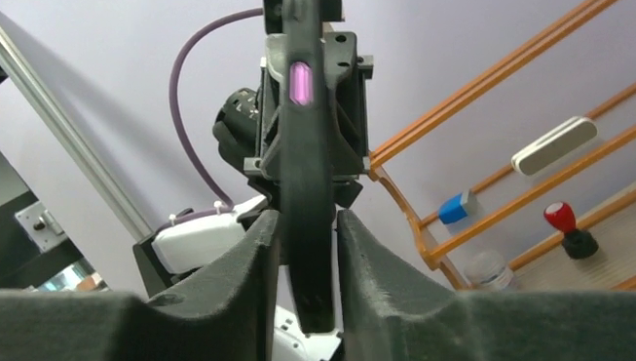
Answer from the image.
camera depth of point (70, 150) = 75.5 centimeters
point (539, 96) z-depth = 69.4 centimeters
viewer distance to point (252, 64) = 72.3 centimeters
